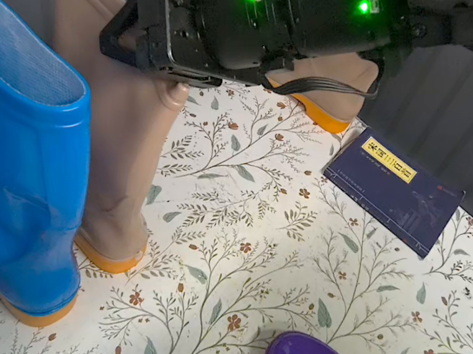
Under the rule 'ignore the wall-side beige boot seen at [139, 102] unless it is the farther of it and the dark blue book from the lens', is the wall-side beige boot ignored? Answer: yes
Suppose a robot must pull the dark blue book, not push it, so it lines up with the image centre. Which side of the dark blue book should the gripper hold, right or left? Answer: left
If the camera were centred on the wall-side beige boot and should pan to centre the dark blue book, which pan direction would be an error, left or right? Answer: left
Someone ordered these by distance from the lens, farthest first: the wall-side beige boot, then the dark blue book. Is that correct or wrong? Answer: wrong
